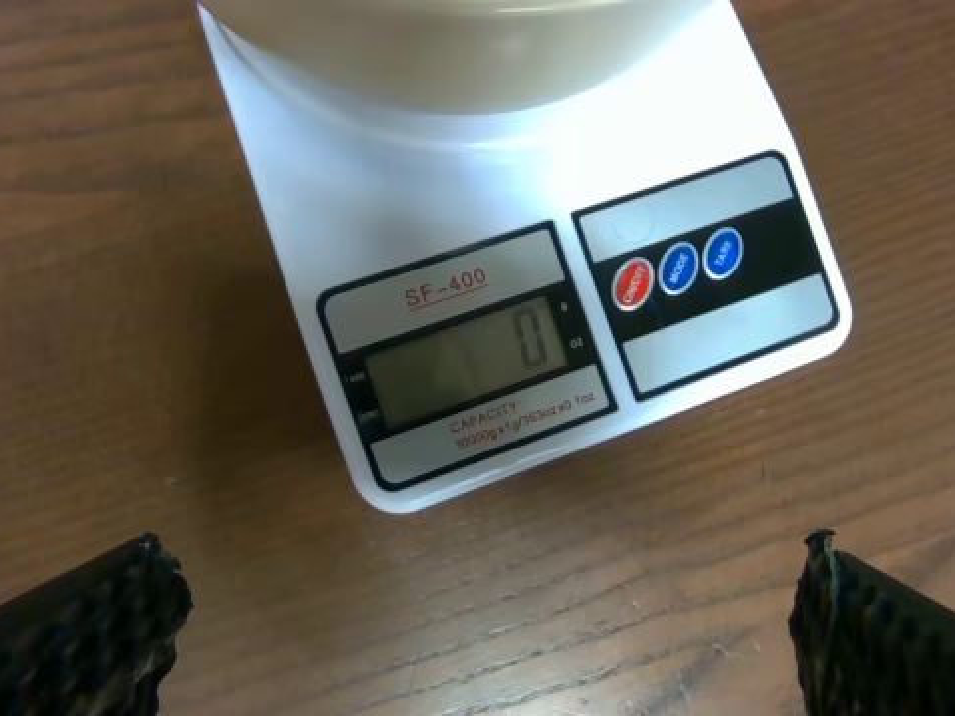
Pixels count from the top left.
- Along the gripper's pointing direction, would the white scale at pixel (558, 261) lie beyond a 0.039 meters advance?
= yep
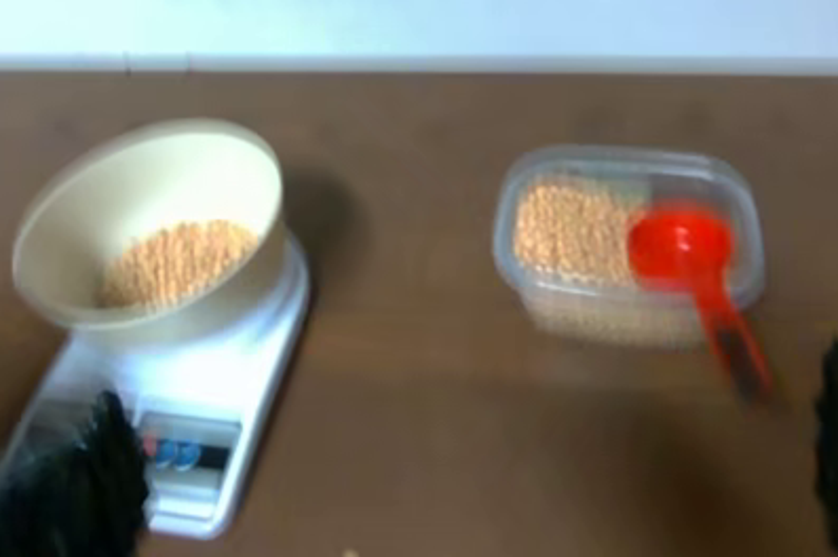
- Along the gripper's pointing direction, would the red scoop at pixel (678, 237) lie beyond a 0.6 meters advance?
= nope
